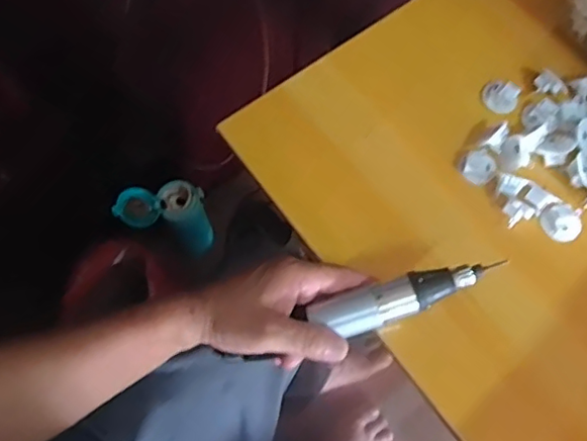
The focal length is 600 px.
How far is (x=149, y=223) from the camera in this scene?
835 mm

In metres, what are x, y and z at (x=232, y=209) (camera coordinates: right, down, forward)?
(-0.105, -0.018, 1.027)

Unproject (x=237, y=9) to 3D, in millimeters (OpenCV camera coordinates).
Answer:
(-66, -248, 696)

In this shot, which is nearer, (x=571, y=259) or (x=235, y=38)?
(x=571, y=259)

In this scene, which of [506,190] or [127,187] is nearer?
[506,190]

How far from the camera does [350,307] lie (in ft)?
1.485

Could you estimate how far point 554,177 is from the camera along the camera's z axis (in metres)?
0.544

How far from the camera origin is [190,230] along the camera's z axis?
0.890 metres

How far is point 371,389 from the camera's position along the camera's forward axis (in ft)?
3.031

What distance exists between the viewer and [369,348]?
0.918m

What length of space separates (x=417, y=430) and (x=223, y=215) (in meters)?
0.463

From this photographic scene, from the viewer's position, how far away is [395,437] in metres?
0.919

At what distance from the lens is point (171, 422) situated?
0.499 m

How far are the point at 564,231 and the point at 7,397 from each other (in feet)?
1.505

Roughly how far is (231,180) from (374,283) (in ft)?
1.958

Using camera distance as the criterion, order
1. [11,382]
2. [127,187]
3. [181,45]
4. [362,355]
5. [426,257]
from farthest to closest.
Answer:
[362,355] > [127,187] > [181,45] > [426,257] > [11,382]

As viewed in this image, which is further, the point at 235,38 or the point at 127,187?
the point at 127,187

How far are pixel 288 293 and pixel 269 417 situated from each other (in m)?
0.150

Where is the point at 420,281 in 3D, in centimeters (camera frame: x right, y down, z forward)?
(9.5, 4.6, 45.3)

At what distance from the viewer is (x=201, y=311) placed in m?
0.445

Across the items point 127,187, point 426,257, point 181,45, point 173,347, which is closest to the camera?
point 173,347

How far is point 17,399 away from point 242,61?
51.0 cm

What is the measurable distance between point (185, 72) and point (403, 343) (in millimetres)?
425
